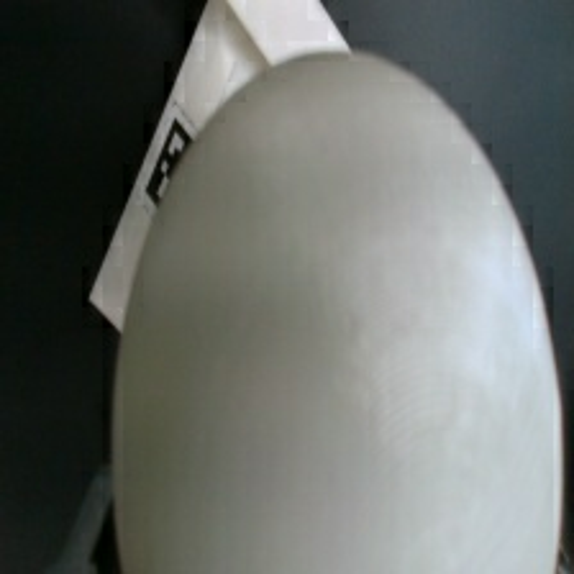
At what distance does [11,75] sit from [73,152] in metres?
0.028

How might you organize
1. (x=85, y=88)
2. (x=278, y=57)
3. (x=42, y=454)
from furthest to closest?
(x=42, y=454)
(x=85, y=88)
(x=278, y=57)

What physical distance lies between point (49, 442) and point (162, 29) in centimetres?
12.1

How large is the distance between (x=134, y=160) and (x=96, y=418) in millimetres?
73

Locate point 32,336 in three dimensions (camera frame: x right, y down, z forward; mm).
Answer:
(-117, 14, 184)

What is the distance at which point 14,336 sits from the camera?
0.183 m

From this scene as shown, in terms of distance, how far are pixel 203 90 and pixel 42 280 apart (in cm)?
8.8

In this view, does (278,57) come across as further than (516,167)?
No

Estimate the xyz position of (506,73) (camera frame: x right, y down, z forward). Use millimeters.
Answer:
(101, -55, 190)

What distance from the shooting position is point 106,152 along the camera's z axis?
6.87 inches

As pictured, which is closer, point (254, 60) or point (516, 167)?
point (254, 60)

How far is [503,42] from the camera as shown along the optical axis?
18.8 cm

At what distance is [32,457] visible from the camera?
194mm

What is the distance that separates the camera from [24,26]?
0.163m

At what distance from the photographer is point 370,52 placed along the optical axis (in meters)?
0.182

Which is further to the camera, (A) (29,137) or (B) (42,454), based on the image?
(B) (42,454)

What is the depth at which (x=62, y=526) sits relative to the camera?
20.2 cm

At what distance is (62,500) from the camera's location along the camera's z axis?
0.654ft

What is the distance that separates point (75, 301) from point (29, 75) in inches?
2.21

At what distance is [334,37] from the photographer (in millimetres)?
148

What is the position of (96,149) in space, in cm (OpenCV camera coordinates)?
(-8.3, -3.2, 17.4)

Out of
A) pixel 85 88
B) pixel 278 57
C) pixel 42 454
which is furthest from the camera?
pixel 42 454
